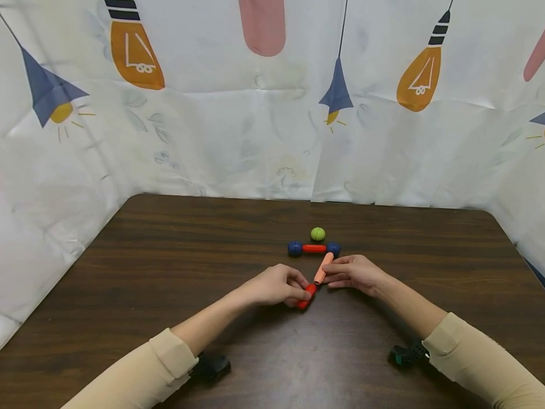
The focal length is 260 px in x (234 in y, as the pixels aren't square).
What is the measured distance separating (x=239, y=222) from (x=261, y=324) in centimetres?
28.5

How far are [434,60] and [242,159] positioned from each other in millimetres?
459

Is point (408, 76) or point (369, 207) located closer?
point (408, 76)

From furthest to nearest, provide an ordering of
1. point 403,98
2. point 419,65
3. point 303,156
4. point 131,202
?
point 131,202
point 303,156
point 403,98
point 419,65

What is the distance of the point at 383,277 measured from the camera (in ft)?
1.46

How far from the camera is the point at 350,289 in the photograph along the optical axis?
52.5 cm

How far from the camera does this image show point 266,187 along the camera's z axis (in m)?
0.73

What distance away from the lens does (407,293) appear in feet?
1.36

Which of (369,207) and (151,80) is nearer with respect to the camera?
(151,80)

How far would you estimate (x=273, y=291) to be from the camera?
0.42 metres

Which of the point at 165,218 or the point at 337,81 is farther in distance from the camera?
the point at 165,218

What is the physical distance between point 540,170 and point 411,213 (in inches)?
12.13

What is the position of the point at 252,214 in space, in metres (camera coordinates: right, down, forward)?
(-0.052, 0.030, 0.717)

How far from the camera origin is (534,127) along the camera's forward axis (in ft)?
1.69

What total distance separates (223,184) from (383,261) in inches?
18.19

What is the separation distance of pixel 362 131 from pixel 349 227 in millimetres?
267

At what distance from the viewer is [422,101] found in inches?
18.75

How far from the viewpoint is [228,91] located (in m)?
0.55

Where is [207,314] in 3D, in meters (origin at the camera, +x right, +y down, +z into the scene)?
(-0.089, 0.173, 0.391)

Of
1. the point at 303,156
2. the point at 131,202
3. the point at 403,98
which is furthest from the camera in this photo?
the point at 131,202

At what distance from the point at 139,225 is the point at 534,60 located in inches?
35.35

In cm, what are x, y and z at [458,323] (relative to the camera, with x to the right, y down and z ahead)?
(27.9, 20.0, 35.7)

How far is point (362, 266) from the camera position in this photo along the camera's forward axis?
47.3 centimetres
